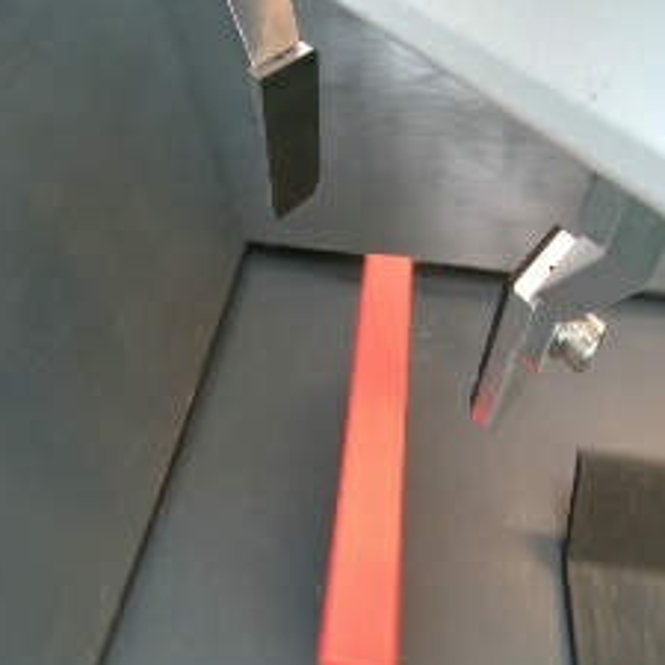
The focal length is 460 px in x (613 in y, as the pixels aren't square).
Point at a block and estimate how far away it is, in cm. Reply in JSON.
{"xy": [359, 651], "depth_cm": 14.9}
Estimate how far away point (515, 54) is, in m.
0.067
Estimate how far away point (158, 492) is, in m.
0.237
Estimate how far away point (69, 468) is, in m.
0.208
